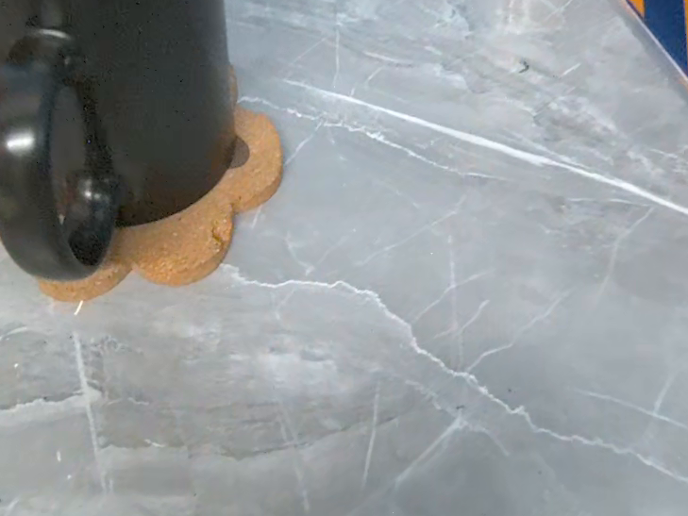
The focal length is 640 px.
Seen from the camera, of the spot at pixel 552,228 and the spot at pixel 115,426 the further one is the spot at pixel 552,228.
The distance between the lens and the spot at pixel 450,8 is 332 mm.
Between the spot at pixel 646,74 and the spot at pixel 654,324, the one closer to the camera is the spot at pixel 654,324.
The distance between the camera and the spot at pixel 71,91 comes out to 180 mm.
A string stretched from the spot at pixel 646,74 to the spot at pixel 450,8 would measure 106 mm.
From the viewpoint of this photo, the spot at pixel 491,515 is 193 mm away.
